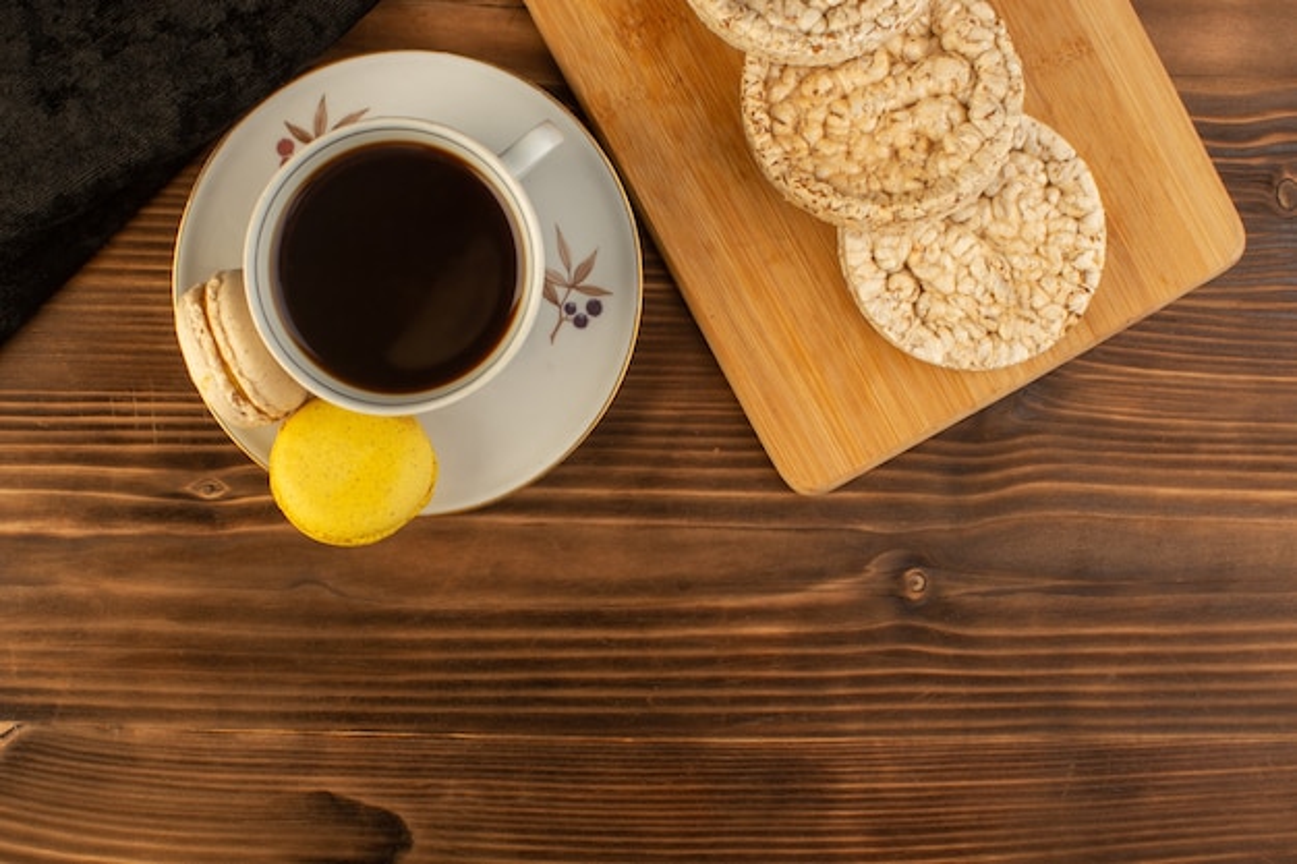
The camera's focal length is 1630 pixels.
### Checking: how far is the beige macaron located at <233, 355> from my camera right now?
Around 18.8 in.

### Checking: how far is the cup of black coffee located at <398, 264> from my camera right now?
Around 19.4 in.

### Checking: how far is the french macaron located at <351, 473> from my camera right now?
Around 19.1 in.

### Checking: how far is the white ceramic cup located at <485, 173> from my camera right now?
Around 18.8 in.

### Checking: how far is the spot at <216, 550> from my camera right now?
Around 21.4 in.

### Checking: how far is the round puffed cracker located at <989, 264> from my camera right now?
Around 20.7 in.

